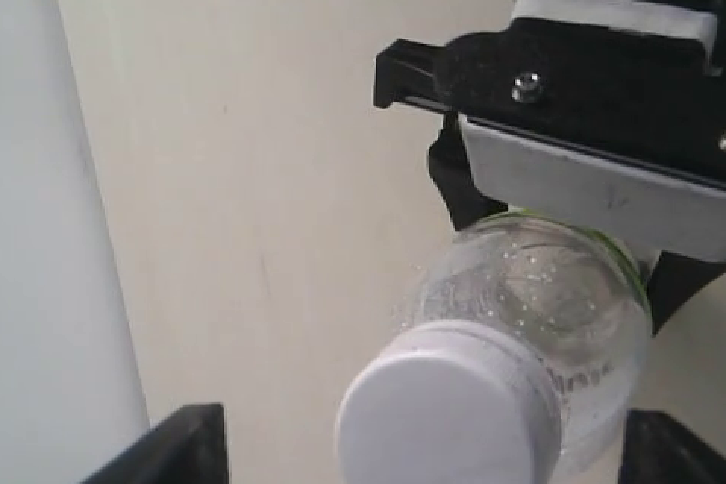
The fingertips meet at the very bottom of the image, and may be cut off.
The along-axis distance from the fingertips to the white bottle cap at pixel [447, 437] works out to 1.1 centimetres.
